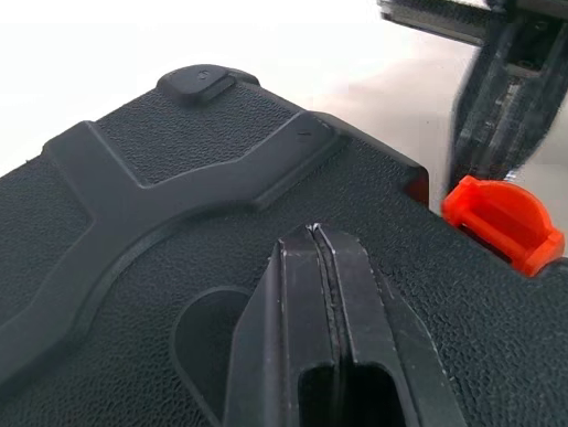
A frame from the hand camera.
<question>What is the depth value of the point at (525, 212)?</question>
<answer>9.8 centimetres</answer>
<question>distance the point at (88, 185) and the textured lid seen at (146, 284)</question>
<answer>3.8 centimetres</answer>
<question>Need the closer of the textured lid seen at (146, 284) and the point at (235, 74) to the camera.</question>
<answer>the textured lid seen at (146, 284)</answer>
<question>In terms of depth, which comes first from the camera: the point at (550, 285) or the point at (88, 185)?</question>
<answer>the point at (550, 285)</answer>
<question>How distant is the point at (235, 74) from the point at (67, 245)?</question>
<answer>7.2 centimetres</answer>
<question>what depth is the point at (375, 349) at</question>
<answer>6.0 centimetres</answer>
